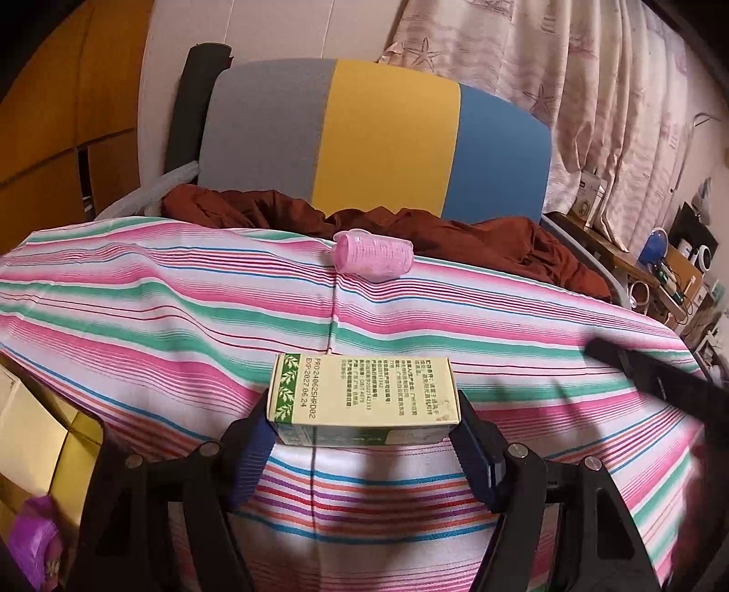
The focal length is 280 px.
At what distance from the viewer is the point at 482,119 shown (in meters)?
0.632

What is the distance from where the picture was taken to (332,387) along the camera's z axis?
0.100 metres

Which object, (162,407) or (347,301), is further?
(347,301)

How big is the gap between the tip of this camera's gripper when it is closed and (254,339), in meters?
0.080

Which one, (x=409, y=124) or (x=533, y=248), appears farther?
(x=409, y=124)

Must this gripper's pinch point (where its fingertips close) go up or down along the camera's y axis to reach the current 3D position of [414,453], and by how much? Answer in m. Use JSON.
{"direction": "down", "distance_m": 0.035}

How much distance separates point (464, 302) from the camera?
0.246 meters

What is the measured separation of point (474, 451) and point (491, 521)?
6.9 cm

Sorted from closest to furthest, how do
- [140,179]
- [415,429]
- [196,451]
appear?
1. [196,451]
2. [415,429]
3. [140,179]

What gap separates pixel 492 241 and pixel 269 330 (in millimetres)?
413

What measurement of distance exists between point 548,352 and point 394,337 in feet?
0.498

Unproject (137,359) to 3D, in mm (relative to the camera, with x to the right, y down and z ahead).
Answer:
(-144, 27, 136)

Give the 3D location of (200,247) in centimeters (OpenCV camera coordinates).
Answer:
(-16.0, -7.1, 23.9)

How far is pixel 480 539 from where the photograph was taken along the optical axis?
0.094 metres

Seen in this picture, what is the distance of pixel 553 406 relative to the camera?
16.7 centimetres

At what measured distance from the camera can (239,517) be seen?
0.086 metres

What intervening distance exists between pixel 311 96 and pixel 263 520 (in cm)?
87.1

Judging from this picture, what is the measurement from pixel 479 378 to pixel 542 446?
0.067 meters

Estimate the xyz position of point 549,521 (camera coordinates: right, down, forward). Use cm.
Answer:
(10.2, 11.0, 9.5)

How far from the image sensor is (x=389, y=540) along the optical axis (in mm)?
95

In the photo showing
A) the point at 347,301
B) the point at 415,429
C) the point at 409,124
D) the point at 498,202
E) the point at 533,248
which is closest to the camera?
the point at 415,429

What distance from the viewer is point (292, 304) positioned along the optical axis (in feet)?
0.658

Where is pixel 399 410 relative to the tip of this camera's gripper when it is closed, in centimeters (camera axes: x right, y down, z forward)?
(1.4, -0.2, -3.5)

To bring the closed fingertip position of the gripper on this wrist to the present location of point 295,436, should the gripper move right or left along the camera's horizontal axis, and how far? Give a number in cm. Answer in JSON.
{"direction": "left", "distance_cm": 2.6}

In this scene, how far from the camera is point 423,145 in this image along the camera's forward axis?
0.665 m

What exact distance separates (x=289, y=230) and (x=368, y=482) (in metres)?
0.318

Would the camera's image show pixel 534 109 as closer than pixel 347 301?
No
